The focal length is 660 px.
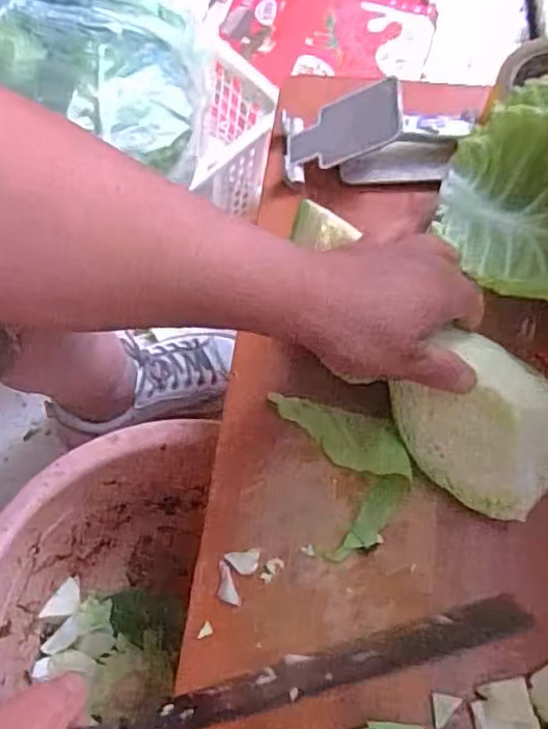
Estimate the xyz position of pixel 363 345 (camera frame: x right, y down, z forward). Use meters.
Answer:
(0.046, -0.007, 0.370)

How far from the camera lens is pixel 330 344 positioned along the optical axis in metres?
0.367

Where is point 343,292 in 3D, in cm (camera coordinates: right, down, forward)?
(3.4, -3.4, 35.8)

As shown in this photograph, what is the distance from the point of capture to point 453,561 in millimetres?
441

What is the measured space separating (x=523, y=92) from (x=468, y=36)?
684 millimetres

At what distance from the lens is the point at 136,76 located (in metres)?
0.584

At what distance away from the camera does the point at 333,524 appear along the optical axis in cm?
44.6

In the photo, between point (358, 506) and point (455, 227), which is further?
point (455, 227)

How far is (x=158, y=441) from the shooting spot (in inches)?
22.66

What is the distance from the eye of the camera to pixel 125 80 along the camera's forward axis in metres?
0.583

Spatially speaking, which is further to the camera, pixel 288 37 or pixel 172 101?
pixel 288 37

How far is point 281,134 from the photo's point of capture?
599 millimetres

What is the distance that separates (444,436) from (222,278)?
0.642ft

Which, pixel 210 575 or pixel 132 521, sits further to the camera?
pixel 132 521

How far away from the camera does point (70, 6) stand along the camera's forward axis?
2.053 feet

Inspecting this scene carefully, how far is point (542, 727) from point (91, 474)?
1.256 feet

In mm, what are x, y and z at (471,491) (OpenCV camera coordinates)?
(127, 86, 442)

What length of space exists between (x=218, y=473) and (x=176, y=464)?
0.159 meters

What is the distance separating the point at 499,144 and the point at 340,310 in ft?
0.864

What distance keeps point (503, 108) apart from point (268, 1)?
0.621m

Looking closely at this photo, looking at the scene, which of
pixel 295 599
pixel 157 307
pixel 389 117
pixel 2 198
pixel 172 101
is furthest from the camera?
pixel 172 101

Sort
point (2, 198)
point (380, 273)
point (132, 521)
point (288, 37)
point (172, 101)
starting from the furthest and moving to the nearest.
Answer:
point (288, 37) > point (132, 521) > point (172, 101) > point (380, 273) > point (2, 198)

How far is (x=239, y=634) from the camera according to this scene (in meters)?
0.413
